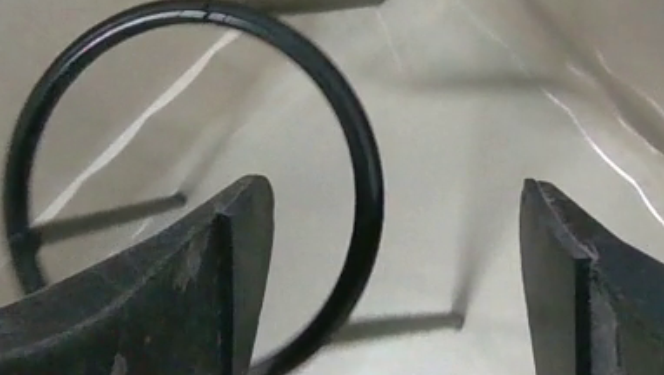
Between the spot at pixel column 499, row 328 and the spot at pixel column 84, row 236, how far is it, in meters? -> 0.152
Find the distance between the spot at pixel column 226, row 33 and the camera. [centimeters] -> 24.4
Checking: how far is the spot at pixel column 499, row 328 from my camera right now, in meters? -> 0.264
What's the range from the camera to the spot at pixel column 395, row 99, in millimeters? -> 271
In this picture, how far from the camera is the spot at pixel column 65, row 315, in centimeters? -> 8.8
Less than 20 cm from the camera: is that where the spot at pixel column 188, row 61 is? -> no
